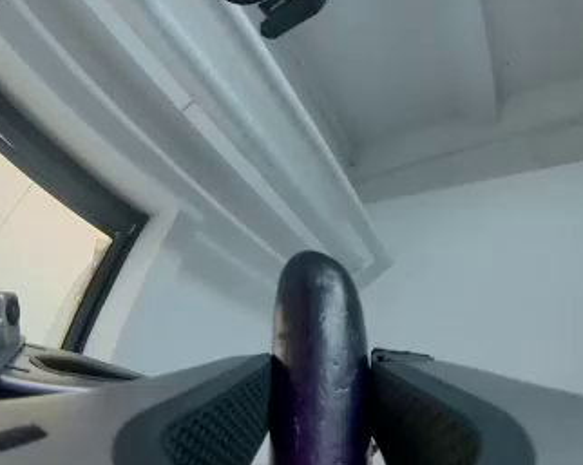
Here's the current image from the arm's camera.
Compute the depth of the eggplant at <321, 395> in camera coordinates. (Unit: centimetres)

Estimated at 9.8 cm.

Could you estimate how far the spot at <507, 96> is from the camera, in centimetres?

It's 189.9 cm away.

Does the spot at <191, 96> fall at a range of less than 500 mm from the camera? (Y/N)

N

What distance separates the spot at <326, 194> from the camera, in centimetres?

About 132.0 cm from the camera.

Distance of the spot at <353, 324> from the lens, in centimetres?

Estimated at 11.0 cm.

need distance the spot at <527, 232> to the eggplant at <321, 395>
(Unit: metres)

About 1.682 m, straight-line.

